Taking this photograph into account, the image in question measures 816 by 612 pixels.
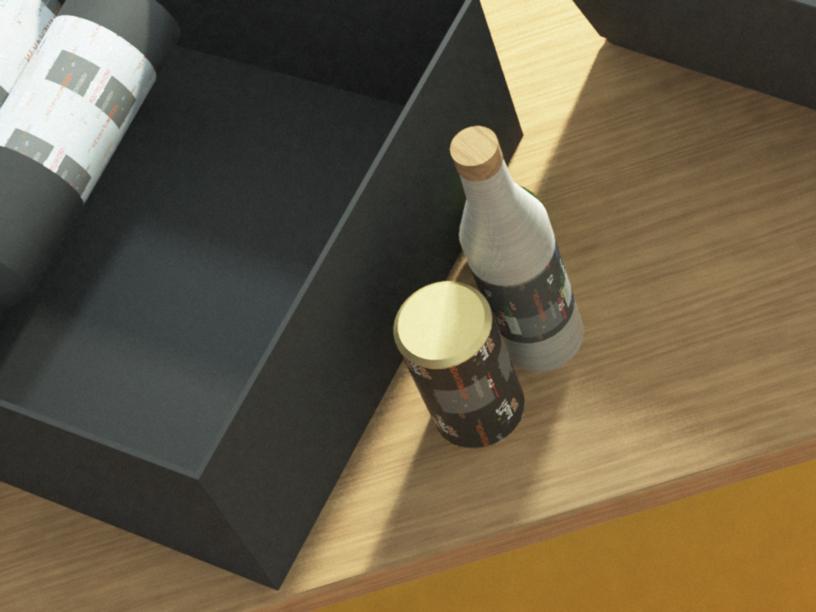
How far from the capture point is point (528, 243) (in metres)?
1.305

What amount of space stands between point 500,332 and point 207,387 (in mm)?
250

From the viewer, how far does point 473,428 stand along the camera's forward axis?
1.375m

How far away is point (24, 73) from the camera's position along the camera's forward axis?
1.504 meters

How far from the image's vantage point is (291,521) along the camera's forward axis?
4.500 ft

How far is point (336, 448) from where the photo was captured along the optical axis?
1402 mm

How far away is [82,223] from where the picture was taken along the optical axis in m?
1.592

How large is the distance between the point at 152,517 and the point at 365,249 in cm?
23.2

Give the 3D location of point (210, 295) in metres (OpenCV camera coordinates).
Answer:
(-0.149, -0.008, 1.525)

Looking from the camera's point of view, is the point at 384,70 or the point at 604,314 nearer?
the point at 604,314

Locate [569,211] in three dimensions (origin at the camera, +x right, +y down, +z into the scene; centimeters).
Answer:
(11.9, -7.0, 149.1)

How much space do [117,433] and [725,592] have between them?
89.4cm

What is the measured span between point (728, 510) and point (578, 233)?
2.643ft

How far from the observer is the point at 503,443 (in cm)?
140.2

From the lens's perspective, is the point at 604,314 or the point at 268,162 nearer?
the point at 604,314

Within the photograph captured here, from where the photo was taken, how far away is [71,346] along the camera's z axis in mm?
1532
